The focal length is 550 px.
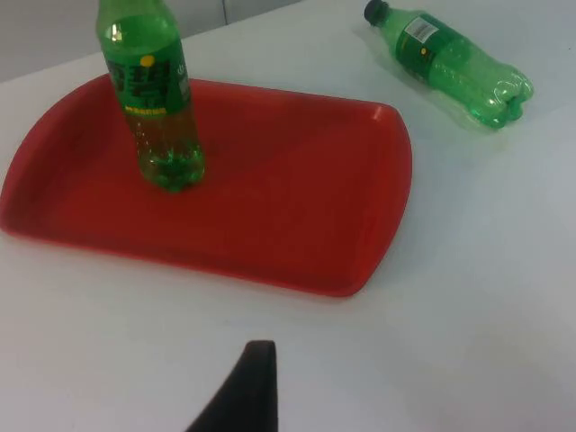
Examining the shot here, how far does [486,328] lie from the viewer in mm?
441

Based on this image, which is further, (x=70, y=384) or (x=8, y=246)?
(x=8, y=246)

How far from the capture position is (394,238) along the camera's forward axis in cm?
50.2

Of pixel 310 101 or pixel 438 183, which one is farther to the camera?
pixel 310 101

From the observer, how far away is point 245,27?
0.742 m

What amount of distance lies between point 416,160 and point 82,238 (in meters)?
0.333

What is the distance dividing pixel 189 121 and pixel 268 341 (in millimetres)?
213

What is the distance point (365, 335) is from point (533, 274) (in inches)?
6.20

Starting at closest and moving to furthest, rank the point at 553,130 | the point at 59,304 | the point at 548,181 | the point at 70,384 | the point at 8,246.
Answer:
the point at 70,384, the point at 59,304, the point at 8,246, the point at 548,181, the point at 553,130

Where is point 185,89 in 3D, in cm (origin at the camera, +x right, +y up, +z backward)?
(-9.0, 11.7, -47.4)

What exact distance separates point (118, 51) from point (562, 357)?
41.1 centimetres

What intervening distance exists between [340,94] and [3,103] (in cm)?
39.4

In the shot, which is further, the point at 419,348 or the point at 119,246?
the point at 119,246

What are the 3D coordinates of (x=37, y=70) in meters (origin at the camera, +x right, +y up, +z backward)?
(-0.317, 0.194, -0.696)

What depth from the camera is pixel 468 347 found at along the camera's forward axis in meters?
0.430

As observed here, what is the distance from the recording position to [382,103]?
601mm

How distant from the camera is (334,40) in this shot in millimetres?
715

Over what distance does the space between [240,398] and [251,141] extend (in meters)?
0.514

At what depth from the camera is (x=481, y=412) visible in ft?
1.304

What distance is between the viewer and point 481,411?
1.306ft

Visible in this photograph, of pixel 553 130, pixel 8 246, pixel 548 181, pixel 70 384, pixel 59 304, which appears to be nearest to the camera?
pixel 70 384

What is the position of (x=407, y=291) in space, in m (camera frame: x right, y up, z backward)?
(0.097, -0.055, -0.465)

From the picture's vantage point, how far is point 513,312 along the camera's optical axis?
0.450 m
